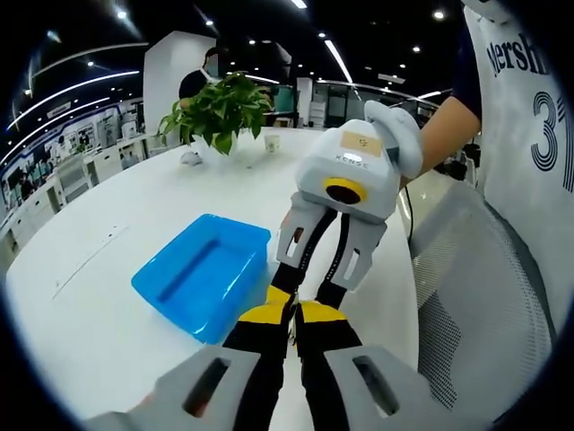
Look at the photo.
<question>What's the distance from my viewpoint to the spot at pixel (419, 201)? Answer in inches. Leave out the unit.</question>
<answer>89.3</answer>
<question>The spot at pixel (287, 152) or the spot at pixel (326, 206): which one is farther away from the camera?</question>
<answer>spot at pixel (287, 152)</answer>
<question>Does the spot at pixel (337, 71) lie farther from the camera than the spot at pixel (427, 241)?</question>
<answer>Yes</answer>
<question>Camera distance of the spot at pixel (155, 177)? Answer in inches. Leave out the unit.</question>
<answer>22.3</answer>
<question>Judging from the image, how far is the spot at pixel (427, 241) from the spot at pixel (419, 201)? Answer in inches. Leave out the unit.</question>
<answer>101.0</answer>
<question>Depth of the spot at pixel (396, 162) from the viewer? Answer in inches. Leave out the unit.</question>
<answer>4.3</answer>
